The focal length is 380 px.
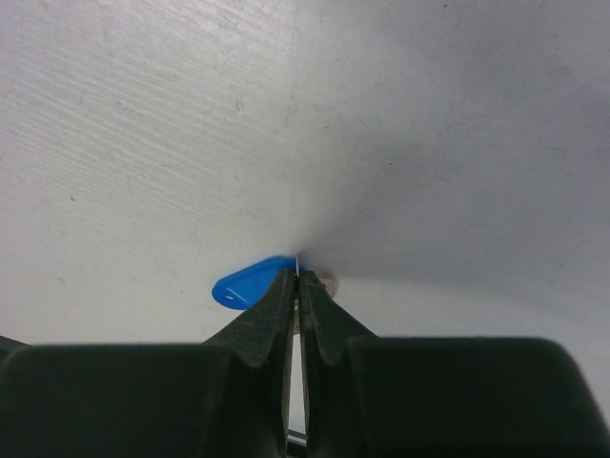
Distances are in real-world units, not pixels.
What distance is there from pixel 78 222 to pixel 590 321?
21.7 cm

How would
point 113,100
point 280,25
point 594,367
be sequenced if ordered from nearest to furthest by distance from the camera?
point 280,25 < point 113,100 < point 594,367

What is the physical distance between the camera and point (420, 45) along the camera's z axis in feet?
0.304

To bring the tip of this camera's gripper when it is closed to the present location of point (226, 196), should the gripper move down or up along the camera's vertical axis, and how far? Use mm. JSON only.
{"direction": "up", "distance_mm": 30}

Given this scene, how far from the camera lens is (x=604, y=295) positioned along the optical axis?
143 millimetres

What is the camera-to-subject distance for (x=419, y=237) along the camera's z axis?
13.5 centimetres

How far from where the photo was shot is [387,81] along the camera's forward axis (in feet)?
0.327

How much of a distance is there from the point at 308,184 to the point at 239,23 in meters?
0.052

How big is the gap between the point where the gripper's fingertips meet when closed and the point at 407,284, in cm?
4.6

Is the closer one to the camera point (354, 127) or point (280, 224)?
point (354, 127)

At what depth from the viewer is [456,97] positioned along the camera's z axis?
10.0 cm

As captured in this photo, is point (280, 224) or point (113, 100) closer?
point (113, 100)

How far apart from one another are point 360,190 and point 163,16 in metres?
0.075

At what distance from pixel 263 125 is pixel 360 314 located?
9.9 centimetres

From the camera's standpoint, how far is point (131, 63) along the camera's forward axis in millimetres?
105

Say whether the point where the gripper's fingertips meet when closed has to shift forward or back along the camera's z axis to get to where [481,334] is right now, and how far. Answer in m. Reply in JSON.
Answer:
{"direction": "forward", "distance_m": 0.020}

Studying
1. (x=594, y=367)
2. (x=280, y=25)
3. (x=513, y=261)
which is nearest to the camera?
(x=280, y=25)

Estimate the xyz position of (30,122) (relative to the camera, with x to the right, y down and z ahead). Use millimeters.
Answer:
(-91, -35, 123)

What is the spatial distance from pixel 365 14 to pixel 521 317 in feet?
0.449

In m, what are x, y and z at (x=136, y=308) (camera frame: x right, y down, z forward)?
(-0.087, 0.042, 0.195)

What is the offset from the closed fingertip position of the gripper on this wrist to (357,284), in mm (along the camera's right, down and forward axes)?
(26, 5, 8)

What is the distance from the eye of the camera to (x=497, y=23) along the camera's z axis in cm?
8.7

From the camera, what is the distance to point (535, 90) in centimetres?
9.6

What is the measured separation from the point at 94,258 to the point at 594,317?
8.51 inches

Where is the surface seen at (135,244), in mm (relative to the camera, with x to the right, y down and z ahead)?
(-71, 7, 159)

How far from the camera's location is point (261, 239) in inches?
5.78
